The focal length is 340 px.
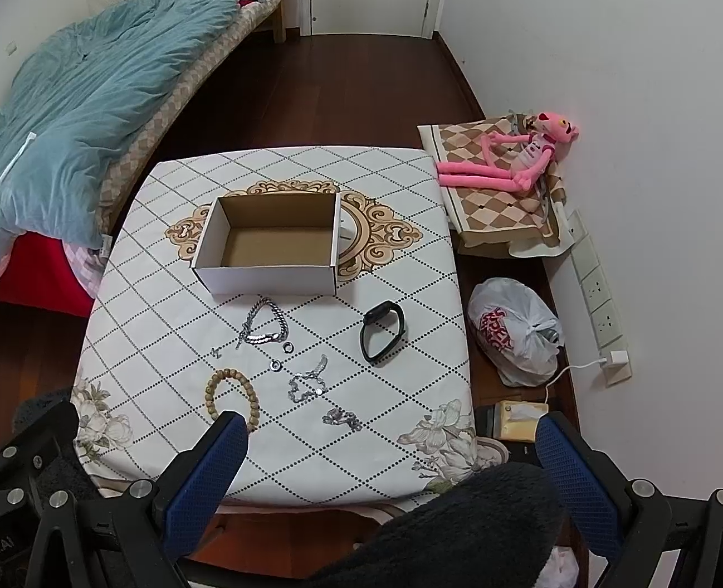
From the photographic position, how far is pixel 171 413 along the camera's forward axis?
369 millimetres

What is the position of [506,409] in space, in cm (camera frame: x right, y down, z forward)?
(33.2, 26.7, 71.3)

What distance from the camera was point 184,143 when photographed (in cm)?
130.1

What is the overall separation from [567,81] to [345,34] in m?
1.94

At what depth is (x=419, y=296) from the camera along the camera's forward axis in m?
0.46

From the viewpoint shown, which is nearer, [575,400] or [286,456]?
[286,456]

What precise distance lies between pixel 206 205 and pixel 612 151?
83.1 centimetres

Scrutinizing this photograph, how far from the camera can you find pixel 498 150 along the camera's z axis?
92.4 centimetres

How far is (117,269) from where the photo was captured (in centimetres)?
46.9

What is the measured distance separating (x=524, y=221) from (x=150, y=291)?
0.84m

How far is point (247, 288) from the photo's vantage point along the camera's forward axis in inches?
17.15

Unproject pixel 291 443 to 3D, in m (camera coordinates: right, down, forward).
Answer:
(-0.083, 0.169, 0.361)

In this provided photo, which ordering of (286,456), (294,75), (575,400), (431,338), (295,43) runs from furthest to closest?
(295,43) > (294,75) > (575,400) > (431,338) > (286,456)

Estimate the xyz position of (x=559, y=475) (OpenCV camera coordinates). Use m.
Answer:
(0.059, 0.054, 0.081)

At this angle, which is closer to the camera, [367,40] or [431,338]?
[431,338]

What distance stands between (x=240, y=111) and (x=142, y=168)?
893mm

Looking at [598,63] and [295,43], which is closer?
[598,63]

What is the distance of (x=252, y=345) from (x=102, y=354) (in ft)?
0.83

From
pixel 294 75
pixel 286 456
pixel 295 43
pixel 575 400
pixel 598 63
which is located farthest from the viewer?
pixel 295 43

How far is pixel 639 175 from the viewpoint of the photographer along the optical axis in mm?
494

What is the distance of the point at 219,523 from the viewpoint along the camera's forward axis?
0.65 m

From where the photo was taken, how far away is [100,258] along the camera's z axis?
0.56 m

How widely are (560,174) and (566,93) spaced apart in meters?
0.24
